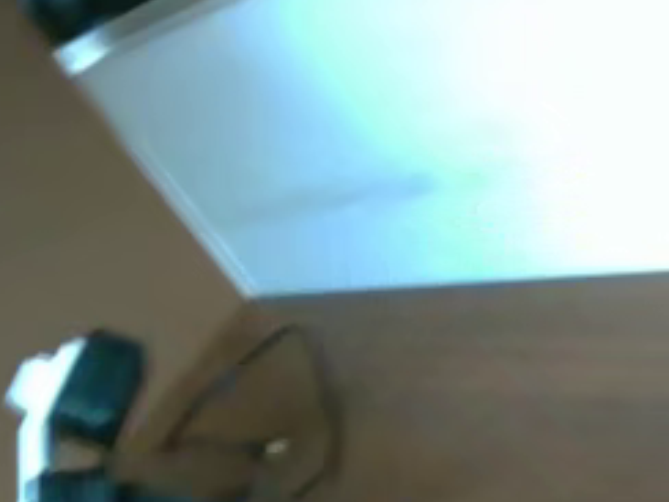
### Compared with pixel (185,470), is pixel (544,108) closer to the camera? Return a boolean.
True

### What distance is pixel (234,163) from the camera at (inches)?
41.3 inches.

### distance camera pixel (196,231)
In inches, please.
47.0 inches.

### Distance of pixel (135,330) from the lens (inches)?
43.8 inches.

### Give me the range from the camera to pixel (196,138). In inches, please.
42.0 inches.

